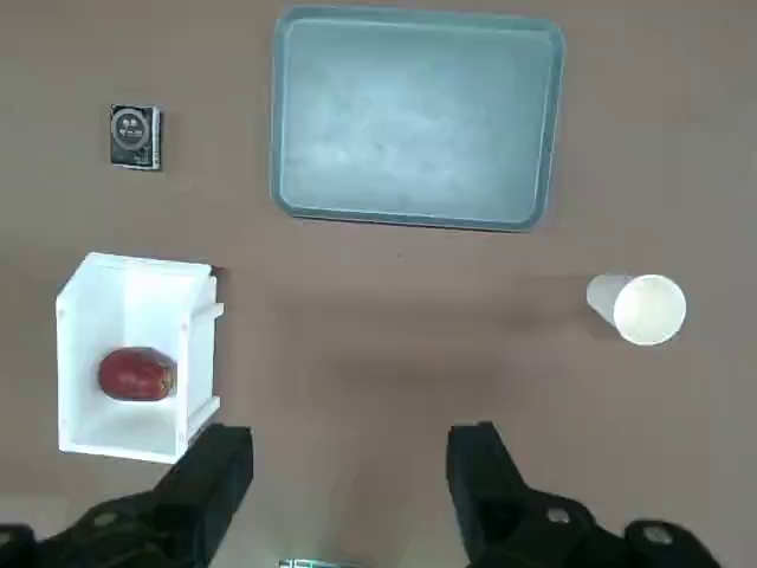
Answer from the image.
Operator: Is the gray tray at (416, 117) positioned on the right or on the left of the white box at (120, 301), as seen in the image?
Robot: right
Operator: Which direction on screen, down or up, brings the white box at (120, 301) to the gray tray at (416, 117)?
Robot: up
